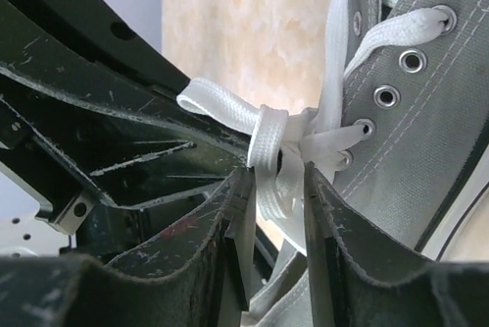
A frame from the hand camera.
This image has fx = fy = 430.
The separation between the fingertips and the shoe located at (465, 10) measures 8.1 cm.
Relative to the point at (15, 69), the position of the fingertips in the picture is lower.
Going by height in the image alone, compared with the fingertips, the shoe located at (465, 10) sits higher.
